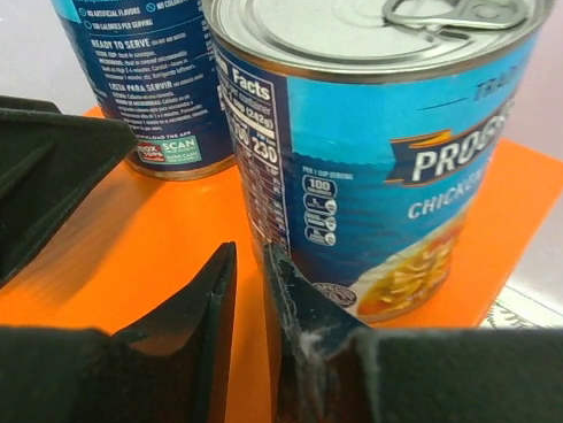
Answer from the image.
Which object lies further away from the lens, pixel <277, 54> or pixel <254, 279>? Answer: Pixel <254, 279>
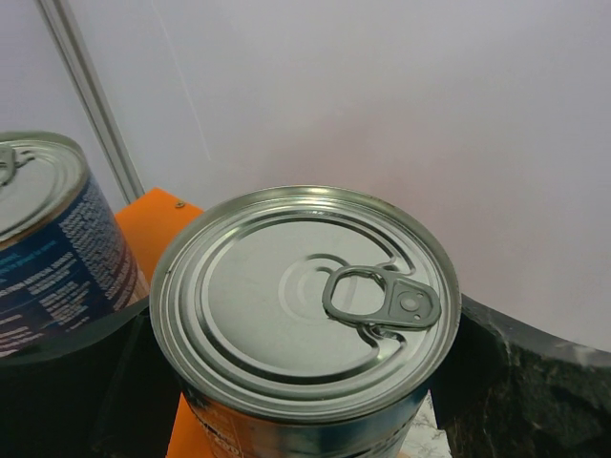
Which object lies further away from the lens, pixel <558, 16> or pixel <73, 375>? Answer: Pixel <558, 16>
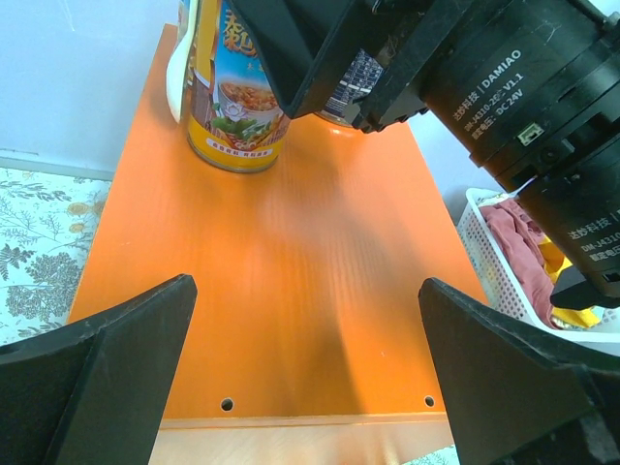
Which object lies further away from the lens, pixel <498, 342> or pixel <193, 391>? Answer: Pixel <193, 391>
